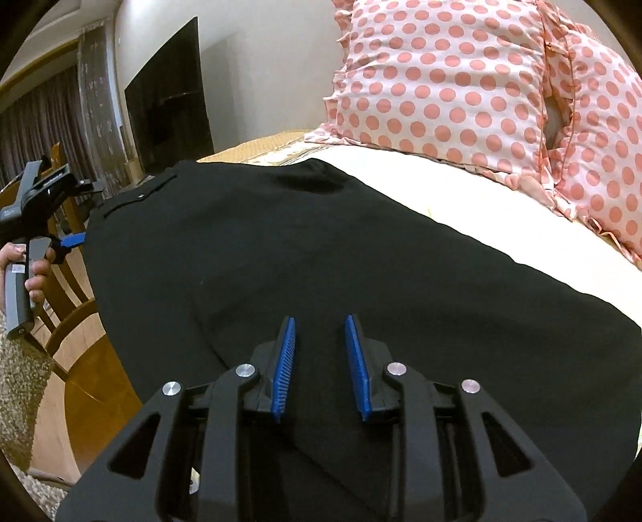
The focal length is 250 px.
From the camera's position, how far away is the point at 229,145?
3.017 feet

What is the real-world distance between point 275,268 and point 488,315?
0.138 metres

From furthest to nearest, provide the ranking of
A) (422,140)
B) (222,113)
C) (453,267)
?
(222,113) → (422,140) → (453,267)

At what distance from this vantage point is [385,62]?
13.08 inches

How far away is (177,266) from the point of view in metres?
0.165

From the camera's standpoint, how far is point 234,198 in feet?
0.770

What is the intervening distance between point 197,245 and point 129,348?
104 mm

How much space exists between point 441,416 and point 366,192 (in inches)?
8.39

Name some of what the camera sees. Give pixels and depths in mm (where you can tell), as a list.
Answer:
- dark TV (168, 96): 698 mm
- wooden chair (68, 313)

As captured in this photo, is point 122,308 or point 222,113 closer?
point 122,308

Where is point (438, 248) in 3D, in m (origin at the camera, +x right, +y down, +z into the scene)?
(0.087, -0.010, 0.166)

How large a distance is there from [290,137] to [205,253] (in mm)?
463

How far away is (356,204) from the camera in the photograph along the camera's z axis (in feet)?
0.719

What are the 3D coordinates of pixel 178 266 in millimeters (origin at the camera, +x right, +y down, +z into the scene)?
(-106, 3, 165)

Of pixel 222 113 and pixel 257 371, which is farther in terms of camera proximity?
pixel 222 113

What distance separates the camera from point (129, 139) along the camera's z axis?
1626 mm

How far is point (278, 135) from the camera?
1.881 feet

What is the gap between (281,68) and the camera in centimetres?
58.0
